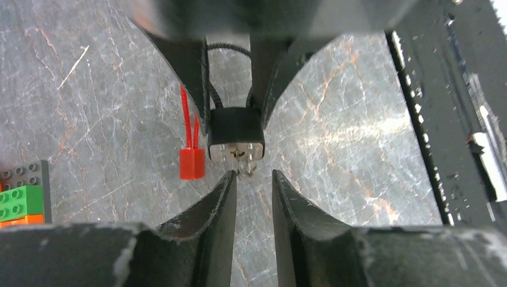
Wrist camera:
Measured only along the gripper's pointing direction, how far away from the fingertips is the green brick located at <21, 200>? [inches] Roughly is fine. 2 in
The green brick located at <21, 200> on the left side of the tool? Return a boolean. True
